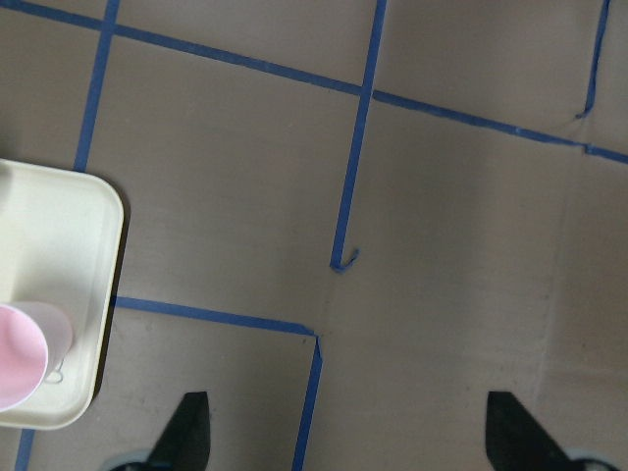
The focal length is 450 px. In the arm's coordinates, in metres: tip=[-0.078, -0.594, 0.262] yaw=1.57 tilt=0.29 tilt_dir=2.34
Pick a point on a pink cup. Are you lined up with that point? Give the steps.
Pink cup: at (25, 348)
Spot straight below the gripper: (271, 325)
Error right in the image ≈ -0.211 m
Error up in the image ≈ -0.012 m
Image right, in the arm's axes = (cos(yaw), sin(yaw)) = (cos(1.57), sin(1.57)) = (0.001, 1.000)
Image up, in the arm's axes = (-sin(yaw), cos(yaw)) = (-1.000, 0.001)
Move = error right × image right + error up × image up = -0.211 × (0.001, 1.000) + (-0.012) × (-1.000, 0.001) = (0.012, -0.211) m
Target = tip + move = (-0.078, -0.594) + (0.012, -0.211) = (-0.066, -0.805) m
Distance to move = √(0.012² + (-0.211)²) = 0.211 m
Lined up (within 0.02 m)? 0.211 ≥ 0.02, so no
